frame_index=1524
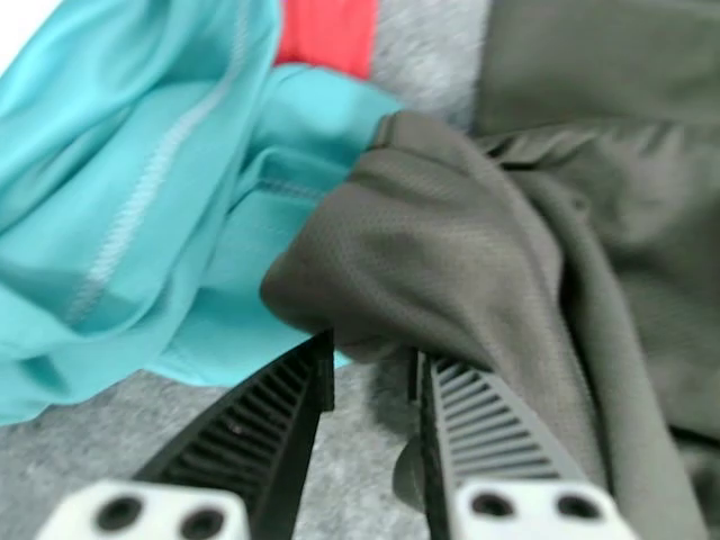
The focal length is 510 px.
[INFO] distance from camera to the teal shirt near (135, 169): 11.9 cm
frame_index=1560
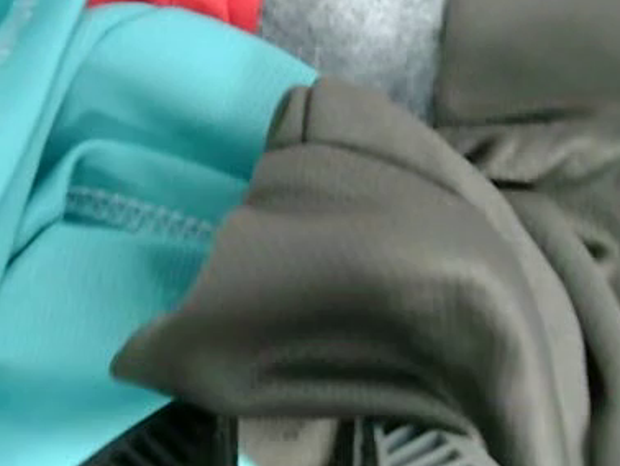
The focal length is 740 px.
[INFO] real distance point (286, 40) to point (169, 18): 3.1 cm
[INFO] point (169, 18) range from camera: 12.4 cm
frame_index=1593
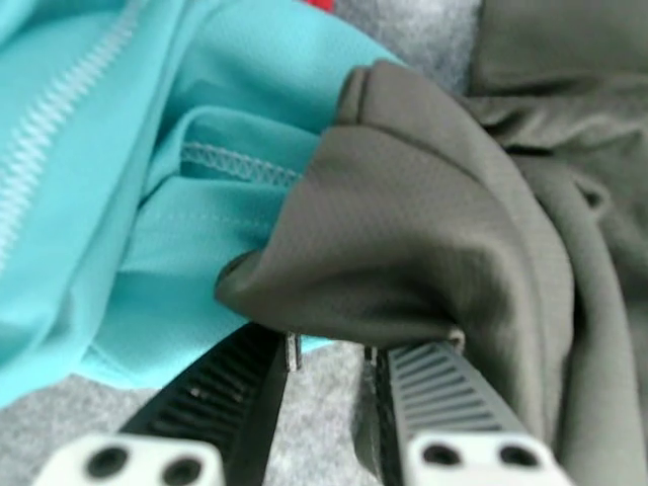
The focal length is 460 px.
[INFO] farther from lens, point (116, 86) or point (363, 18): point (363, 18)
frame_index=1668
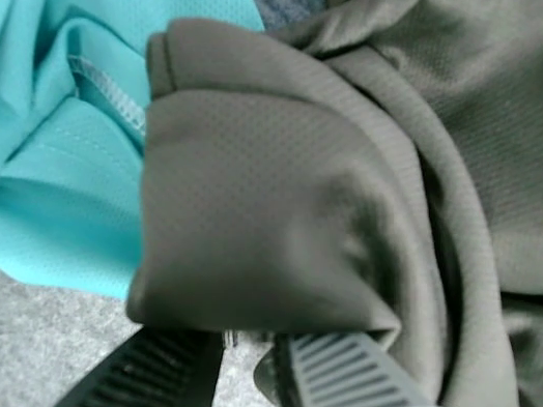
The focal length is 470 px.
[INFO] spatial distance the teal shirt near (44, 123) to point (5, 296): 5.6 cm
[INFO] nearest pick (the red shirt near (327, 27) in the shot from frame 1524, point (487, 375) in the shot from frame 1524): point (487, 375) in the shot from frame 1524
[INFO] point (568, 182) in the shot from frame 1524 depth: 14.7 cm
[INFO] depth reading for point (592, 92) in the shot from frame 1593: 11.9 cm
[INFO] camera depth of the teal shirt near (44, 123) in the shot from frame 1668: 11.5 cm
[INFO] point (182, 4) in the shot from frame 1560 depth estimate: 13.3 cm
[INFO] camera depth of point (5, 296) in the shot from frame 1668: 13.5 cm
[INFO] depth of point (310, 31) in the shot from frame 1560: 14.9 cm
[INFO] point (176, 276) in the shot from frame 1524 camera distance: 12.2 cm
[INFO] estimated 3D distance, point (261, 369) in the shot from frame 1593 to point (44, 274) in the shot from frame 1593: 4.7 cm
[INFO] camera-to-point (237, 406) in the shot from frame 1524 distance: 9.9 cm
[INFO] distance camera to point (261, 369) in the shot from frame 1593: 10.1 cm
